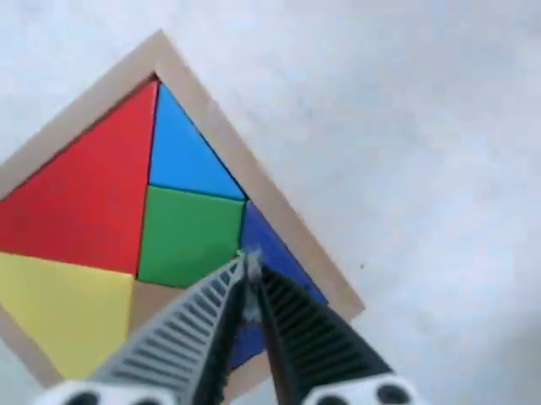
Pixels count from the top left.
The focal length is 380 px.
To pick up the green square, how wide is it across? 33 millimeters
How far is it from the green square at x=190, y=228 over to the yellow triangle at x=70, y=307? 54 millimeters
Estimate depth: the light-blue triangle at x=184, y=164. 129 millimeters
